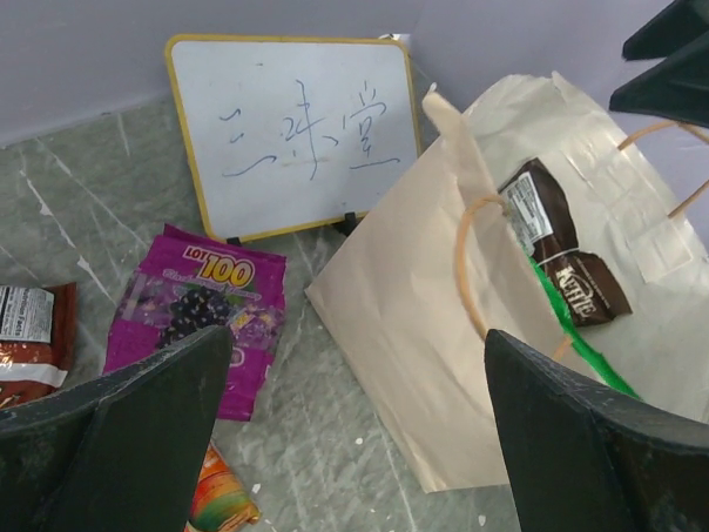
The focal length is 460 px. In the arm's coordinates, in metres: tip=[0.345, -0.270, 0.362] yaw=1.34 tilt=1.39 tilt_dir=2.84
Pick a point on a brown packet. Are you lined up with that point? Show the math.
Brown packet: at (533, 194)
Spot straight below the gripper: (255, 470)
Offset right in the image ~ 0.206 m
Offset up in the image ~ 0.229 m
Image right, in the arm's axes = (cos(yaw), sin(yaw)) = (cos(1.34), sin(1.34)) = (0.229, 0.973)
Image up, in the arm's axes = (-sin(yaw), cos(yaw)) = (-0.973, 0.229)
Move = offset right * image right + offset up * image up = 0.206 * (0.229, 0.973) + 0.229 * (-0.973, 0.229) = (-0.176, 0.253) m
Target = tip + move = (0.345, -0.270) + (-0.176, 0.253) = (0.169, -0.017) m
Distance to move = sqrt((-0.176)**2 + 0.253**2) = 0.308 m
Lined up (within 0.02 m)? 0.308 >= 0.02, so no
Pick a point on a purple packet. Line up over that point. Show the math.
Purple packet: at (194, 282)
Spot straight below the gripper: (255, 470)
Offset right in the image ~ -0.085 m
Offset up in the image ~ 0.159 m
Image right, in the arm's axes = (cos(yaw), sin(yaw)) = (cos(1.34), sin(1.34)) = (0.229, 0.973)
Image up, in the arm's axes = (-sin(yaw), cos(yaw)) = (-0.973, 0.229)
Move = offset right * image right + offset up * image up = -0.085 * (0.229, 0.973) + 0.159 * (-0.973, 0.229) = (-0.174, -0.046) m
Target = tip + move = (0.345, -0.270) + (-0.174, -0.046) = (0.171, -0.316) m
Distance to move = sqrt((-0.174)**2 + (-0.046)**2) = 0.180 m
Lined up already (within 0.02 m)? 0.180 >= 0.02, so no
